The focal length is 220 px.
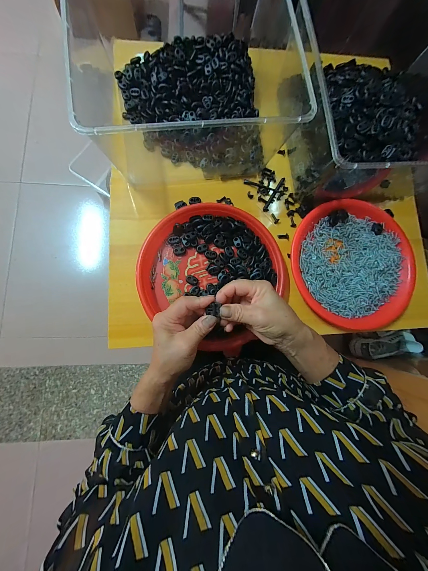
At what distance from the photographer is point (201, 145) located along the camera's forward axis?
389mm

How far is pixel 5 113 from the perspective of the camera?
0.980 meters

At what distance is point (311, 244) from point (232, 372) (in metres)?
0.264

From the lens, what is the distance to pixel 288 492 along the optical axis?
18.9 cm

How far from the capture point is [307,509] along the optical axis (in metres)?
0.175

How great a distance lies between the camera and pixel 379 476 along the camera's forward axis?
191mm

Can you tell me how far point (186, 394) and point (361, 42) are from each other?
1.034 meters

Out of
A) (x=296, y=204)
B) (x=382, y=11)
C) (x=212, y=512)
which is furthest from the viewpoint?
(x=382, y=11)

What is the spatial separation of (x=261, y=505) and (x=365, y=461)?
0.100 m

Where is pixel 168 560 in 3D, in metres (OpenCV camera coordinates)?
(-0.033, 0.198, 0.164)

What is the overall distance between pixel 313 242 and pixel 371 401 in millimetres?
256

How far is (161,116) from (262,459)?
530 mm

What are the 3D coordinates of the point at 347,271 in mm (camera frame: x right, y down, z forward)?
(239, -28, 394)

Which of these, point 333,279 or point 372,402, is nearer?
point 372,402

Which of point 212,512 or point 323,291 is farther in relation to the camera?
point 323,291

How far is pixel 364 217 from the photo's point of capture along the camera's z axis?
16.32 inches

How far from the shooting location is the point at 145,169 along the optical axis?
0.392 m

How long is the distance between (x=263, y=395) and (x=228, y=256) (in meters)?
0.218

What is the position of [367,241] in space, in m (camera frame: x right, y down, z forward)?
(0.280, -0.082, 0.400)

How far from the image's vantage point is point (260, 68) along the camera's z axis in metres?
0.395

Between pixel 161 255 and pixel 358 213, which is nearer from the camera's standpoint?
pixel 161 255

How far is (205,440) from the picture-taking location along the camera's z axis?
0.229 m

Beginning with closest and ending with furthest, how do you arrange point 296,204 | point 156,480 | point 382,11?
1. point 156,480
2. point 296,204
3. point 382,11
